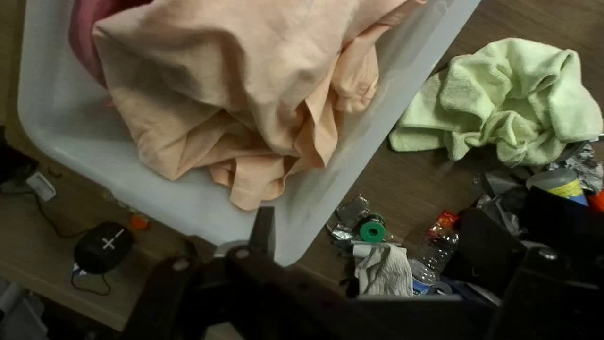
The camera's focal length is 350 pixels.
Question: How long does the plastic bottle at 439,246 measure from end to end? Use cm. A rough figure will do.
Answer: 16

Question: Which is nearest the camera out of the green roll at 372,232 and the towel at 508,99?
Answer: towel

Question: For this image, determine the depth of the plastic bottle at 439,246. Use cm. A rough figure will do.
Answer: 66

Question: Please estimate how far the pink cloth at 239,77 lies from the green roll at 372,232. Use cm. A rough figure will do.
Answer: 51

